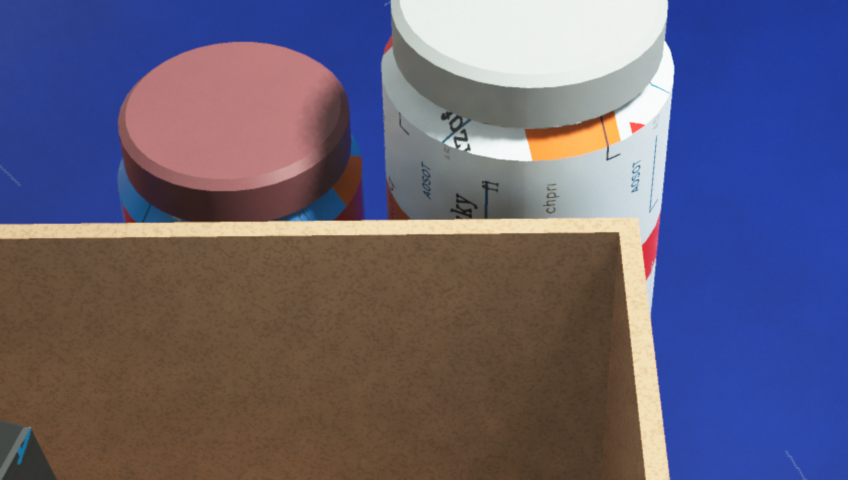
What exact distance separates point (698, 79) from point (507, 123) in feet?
0.780

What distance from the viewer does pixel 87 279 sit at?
0.409m

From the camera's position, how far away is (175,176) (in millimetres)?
439

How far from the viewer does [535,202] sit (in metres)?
0.414

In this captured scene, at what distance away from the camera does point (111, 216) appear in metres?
0.583

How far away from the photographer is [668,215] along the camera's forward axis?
579 millimetres

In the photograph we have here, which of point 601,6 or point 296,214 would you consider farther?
point 296,214

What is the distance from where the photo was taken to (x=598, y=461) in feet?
1.480

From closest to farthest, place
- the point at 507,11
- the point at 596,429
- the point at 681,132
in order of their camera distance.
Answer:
1. the point at 507,11
2. the point at 596,429
3. the point at 681,132

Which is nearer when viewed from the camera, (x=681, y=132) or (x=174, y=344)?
(x=174, y=344)

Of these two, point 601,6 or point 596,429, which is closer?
point 601,6

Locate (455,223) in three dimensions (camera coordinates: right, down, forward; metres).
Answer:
(0.007, -0.004, 0.402)

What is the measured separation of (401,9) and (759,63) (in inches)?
9.83

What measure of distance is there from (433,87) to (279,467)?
10.6 cm

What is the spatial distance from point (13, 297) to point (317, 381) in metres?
0.071

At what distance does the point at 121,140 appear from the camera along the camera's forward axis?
17.76 inches

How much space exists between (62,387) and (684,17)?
0.987 ft

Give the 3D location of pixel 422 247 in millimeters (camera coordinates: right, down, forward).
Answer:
(0, 2, 402)

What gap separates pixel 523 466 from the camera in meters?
0.452

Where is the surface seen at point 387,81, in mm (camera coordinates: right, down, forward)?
(-8, -36, 425)

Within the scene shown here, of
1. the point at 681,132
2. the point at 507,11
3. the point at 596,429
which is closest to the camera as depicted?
the point at 507,11

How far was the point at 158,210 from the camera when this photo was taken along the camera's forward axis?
0.453m

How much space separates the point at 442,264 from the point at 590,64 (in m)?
0.053
